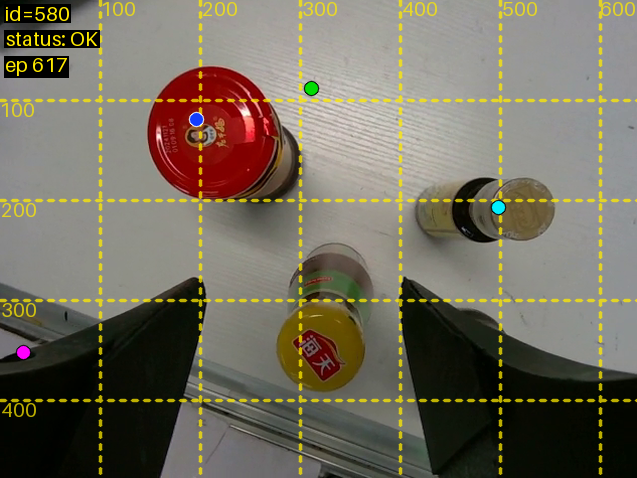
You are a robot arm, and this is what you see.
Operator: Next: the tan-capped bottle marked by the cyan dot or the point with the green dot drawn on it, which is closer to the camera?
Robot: tan-capped bottle marked by the cyan dot
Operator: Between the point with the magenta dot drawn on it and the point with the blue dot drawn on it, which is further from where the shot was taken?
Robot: point with the blue dot drawn on it
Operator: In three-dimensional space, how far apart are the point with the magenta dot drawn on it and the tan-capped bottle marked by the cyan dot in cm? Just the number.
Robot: 17.0
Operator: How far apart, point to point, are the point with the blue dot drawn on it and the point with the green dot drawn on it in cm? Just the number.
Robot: 15.3
